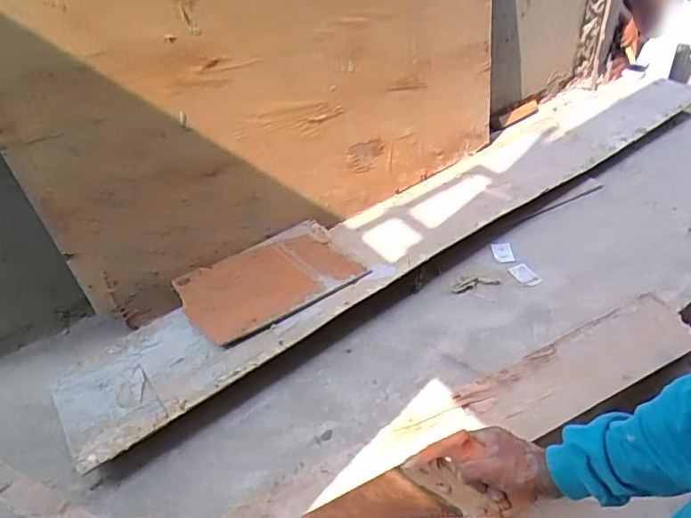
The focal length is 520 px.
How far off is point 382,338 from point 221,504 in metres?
0.576

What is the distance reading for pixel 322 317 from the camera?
138.7cm

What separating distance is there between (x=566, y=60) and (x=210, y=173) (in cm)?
170.6

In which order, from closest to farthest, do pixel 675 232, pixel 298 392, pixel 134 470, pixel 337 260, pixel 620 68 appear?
pixel 134 470 < pixel 298 392 < pixel 337 260 < pixel 675 232 < pixel 620 68

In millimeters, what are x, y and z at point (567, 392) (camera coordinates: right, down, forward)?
(529, 319, 1243)

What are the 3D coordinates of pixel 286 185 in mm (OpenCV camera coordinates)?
(-182, -226, 1606)

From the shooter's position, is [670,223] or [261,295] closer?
[261,295]

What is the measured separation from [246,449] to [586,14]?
2.167m

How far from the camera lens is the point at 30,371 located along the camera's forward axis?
4.895 ft

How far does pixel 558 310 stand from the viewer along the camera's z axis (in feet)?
4.731

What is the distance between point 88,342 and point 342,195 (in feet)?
2.975

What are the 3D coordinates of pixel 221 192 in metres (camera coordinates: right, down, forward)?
(-0.350, -0.187, 1.473)

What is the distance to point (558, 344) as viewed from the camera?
1340mm

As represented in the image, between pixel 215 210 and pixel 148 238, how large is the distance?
0.199m

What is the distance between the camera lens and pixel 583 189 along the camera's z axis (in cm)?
182.8

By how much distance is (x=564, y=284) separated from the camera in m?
1.541

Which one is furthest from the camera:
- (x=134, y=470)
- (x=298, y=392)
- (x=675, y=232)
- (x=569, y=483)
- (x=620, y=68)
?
(x=620, y=68)

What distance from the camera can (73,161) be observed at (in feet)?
3.982

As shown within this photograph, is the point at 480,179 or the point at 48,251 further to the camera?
the point at 480,179

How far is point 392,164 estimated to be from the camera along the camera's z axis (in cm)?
186.3

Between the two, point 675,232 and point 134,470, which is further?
point 675,232

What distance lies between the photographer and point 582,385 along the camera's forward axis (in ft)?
4.097

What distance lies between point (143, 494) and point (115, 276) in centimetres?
55.1
